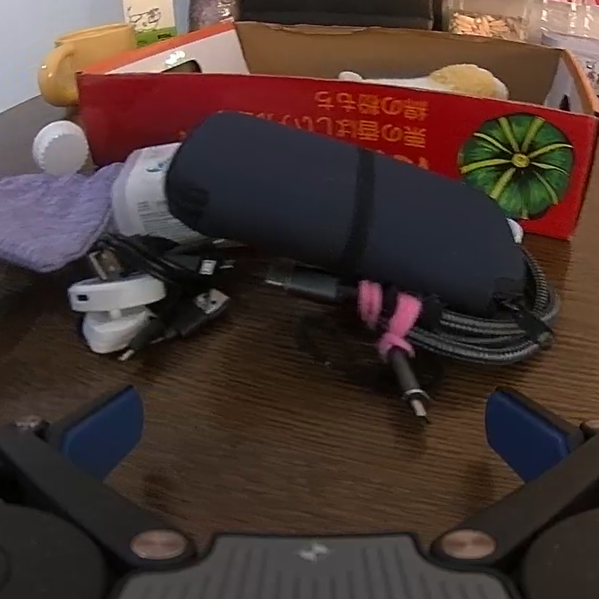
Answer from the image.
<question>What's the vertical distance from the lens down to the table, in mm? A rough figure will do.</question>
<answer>136 mm.</answer>
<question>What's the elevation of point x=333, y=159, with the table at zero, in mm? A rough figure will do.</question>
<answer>62 mm.</answer>
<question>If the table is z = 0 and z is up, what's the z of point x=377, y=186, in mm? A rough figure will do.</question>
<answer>55 mm.</answer>
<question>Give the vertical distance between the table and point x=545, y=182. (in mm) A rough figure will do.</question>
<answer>34 mm.</answer>
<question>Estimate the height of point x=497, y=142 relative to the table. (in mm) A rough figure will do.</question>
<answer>51 mm.</answer>
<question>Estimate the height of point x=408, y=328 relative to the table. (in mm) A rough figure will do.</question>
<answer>20 mm.</answer>
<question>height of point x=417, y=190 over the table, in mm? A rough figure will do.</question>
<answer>52 mm.</answer>
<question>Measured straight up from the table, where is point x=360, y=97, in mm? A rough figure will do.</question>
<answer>65 mm.</answer>
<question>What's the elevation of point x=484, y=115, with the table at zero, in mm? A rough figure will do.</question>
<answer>64 mm.</answer>
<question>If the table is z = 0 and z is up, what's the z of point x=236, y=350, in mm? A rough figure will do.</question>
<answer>0 mm.</answer>
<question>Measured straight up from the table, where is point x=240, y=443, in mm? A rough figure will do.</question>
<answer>0 mm.</answer>
